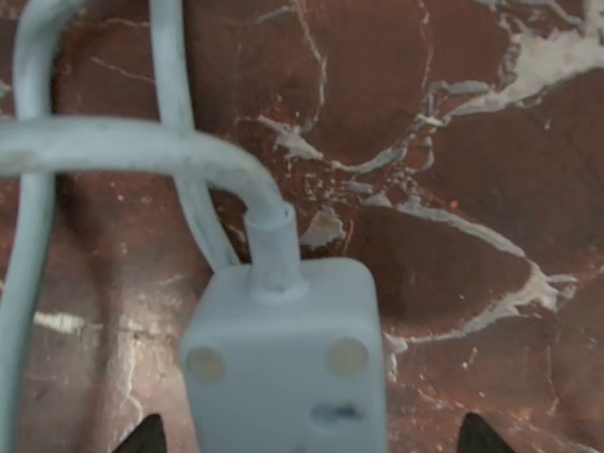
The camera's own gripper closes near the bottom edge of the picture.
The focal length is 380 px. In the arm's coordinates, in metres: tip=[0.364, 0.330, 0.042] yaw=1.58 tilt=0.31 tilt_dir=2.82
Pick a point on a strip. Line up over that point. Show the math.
Strip: at (293, 400)
Going straight down, the gripper lands at: (311, 432)
Offset right in the image: about -0.005 m
Offset up in the image: about 0.016 m
Image right, in the arm's axes = (cos(yaw), sin(yaw)) = (cos(1.58), sin(1.58)) = (-0.009, 1.000)
Image up, in the arm's axes = (-sin(yaw), cos(yaw)) = (-1.000, -0.009)
Move = offset right * image right + offset up * image up = -0.005 * (-0.009, 1.000) + 0.016 * (-1.000, -0.009) = (-0.016, -0.005) m
Target = tip + move = (0.364, 0.330) + (-0.016, -0.005) = (0.348, 0.325) m
Distance to move = sqrt((-0.016)^2 + (-0.005)^2) = 0.017 m
Lined up before moving (within 0.02 m)? 0.017 < 0.02, so yes
